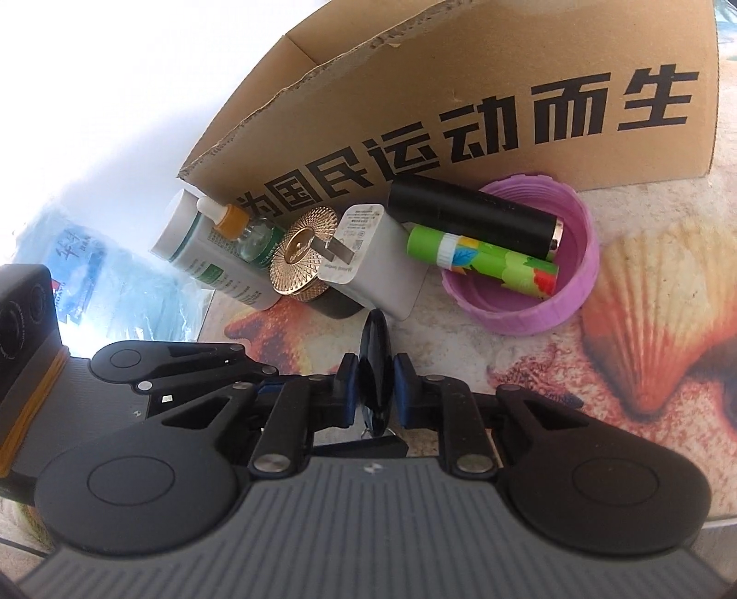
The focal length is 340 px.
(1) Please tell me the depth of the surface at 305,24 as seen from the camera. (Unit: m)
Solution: The camera is 0.275 m from the surface at 305,24.
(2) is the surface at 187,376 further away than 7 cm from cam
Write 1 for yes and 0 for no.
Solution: 1
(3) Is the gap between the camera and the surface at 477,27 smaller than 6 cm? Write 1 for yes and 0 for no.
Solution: 0
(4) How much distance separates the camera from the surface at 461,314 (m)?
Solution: The depth is 0.166 m.
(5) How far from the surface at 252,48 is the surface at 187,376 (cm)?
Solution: Roughly 111.5 cm in a straight line.
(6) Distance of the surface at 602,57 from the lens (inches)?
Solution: I'd say 3.1 in.
